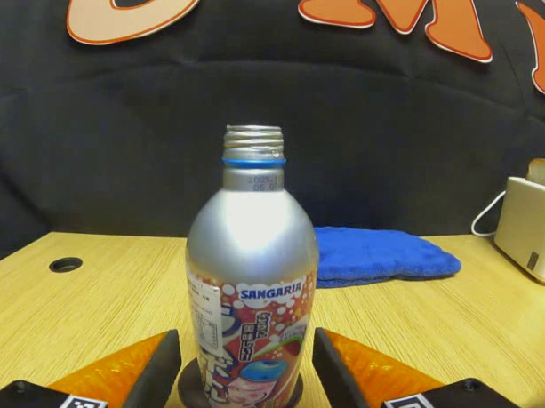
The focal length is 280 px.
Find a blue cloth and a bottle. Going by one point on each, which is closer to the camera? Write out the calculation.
Blue cloth: at (365, 255), depth ≈ 32.4 cm
Bottle: at (251, 244), depth ≈ 10.1 cm
Depths: 10.1 < 32.4
Closer: bottle
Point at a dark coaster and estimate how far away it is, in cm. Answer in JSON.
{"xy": [191, 393], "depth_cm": 15.1}
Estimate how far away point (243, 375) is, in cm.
11.7
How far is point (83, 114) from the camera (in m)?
0.364
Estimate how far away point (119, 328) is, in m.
0.238
